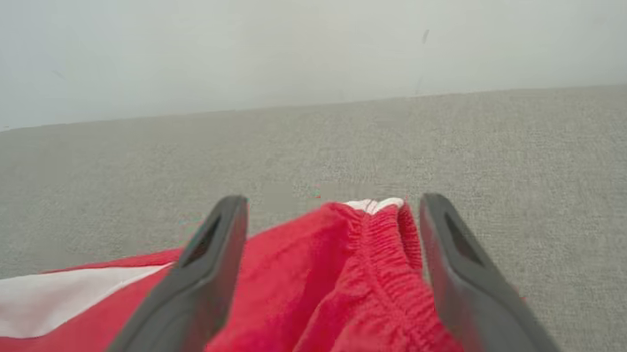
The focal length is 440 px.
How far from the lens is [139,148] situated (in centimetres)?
39.2

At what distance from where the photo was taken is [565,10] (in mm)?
412

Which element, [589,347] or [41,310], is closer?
[589,347]

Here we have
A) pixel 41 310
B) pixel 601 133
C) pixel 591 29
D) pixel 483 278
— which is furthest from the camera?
pixel 591 29

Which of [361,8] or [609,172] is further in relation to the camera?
[361,8]

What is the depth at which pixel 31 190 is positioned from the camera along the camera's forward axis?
1.229ft

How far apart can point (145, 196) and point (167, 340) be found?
27.0 centimetres

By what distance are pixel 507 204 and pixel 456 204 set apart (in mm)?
28

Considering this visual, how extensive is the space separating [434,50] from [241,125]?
0.786 feet

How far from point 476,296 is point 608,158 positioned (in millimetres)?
227

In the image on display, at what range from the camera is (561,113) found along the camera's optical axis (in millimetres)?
296

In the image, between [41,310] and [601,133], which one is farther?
[601,133]

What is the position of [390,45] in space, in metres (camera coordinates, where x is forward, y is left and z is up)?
(0.489, -0.089, 0.151)

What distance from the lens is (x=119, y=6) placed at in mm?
557

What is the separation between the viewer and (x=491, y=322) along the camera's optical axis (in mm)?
71

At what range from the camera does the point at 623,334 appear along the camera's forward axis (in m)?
0.167

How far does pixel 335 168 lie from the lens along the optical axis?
29.8 cm

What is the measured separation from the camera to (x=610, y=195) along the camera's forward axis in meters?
0.222

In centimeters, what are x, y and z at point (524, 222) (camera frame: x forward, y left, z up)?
(22.2, -11.1, -2.5)

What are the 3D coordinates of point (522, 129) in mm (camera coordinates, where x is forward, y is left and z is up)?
(288, -145, 32)

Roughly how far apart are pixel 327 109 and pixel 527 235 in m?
0.215

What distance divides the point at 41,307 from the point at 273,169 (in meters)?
0.156

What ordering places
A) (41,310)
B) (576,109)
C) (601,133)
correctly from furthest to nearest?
(576,109) → (601,133) → (41,310)
